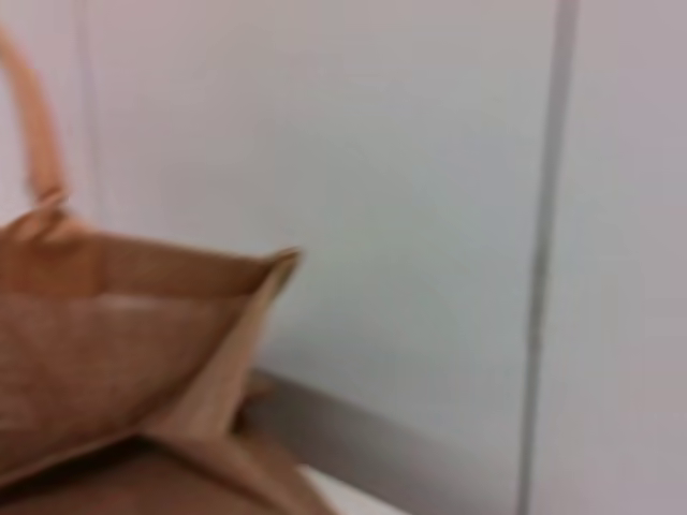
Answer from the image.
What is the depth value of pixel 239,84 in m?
Somewhere near 0.420 meters.
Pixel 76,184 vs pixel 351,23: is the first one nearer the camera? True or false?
False.
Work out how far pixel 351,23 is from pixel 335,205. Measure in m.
Looks like 0.102 meters.
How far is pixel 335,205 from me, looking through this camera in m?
Pixel 335,205 sits about 0.387 meters away.
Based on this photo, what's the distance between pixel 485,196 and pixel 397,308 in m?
Around 0.090 meters.
